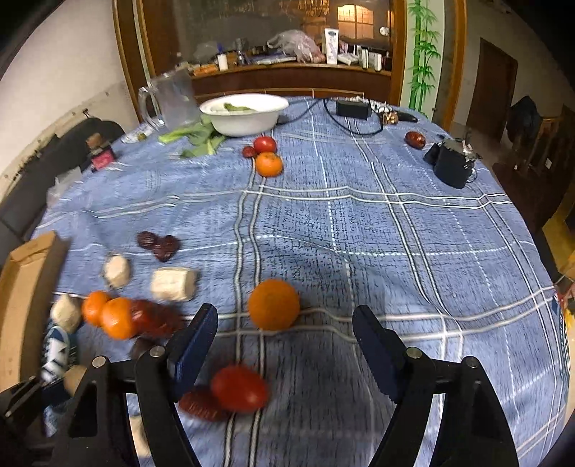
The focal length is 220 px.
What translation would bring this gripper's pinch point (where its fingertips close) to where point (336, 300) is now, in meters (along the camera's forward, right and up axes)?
(0.019, 0.036, 0.000)

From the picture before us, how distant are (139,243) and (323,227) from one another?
18.4cm

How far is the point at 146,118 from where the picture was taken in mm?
344

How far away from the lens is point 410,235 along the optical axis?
7.46 inches

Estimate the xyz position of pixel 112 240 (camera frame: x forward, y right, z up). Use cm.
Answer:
(21.1, -21.0, 0.9)

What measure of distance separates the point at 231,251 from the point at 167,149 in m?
0.306

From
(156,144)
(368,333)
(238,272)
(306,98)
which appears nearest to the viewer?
(368,333)

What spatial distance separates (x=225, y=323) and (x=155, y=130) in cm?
55.2

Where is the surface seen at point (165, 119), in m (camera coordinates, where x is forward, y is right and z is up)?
(0.360, -0.249, 0.271)

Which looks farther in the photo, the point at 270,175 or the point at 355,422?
the point at 270,175

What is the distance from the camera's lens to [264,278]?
162 mm

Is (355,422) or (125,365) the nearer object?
(125,365)

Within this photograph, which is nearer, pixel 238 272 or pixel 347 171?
pixel 238 272

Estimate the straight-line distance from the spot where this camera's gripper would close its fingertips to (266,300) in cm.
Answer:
1.3

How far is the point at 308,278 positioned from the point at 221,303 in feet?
0.218

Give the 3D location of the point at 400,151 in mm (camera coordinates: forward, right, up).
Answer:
(294, 186, 154)

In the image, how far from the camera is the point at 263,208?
0.212m

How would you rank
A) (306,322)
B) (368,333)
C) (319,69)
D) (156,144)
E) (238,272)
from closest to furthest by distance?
1. (368,333)
2. (306,322)
3. (238,272)
4. (156,144)
5. (319,69)

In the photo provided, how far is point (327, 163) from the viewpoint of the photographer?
268mm

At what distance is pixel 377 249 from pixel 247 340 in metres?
0.130

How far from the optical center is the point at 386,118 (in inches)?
14.57

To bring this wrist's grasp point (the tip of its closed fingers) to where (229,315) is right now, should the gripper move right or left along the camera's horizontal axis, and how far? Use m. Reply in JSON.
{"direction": "left", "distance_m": 0.040}

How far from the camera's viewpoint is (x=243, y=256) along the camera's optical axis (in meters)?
0.175

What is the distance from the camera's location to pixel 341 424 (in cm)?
9.6

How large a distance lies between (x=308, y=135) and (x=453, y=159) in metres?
0.226

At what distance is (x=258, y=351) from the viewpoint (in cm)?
13.3

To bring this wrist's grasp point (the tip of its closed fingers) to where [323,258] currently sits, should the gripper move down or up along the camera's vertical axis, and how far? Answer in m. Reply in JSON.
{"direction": "up", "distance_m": 0.028}
